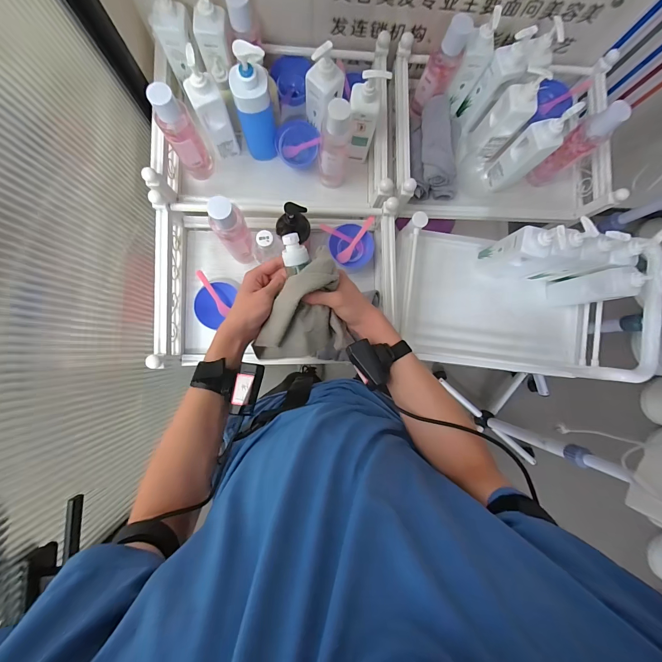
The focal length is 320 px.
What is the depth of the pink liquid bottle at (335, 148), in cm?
66.9
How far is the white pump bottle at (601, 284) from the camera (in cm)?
69.4
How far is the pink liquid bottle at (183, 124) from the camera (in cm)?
64.4
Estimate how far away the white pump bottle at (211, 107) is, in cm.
63.6
